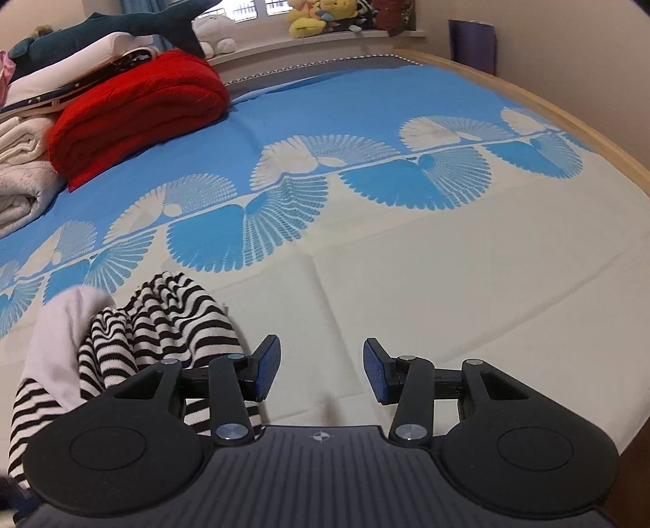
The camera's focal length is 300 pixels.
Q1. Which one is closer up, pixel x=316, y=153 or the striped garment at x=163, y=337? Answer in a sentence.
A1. Comparing pixel x=316, y=153 with the striped garment at x=163, y=337, the nearer to the camera is the striped garment at x=163, y=337.

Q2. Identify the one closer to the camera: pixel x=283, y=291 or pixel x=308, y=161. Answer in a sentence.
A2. Of pixel x=283, y=291 and pixel x=308, y=161, the camera is closer to pixel x=283, y=291.

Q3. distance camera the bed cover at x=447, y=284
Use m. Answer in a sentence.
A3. The depth of the bed cover at x=447, y=284 is 0.297 m.

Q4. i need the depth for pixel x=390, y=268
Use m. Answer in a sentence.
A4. Looking through the camera, pixel x=390, y=268 is about 0.322 m away.

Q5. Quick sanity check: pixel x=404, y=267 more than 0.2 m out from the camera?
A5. yes

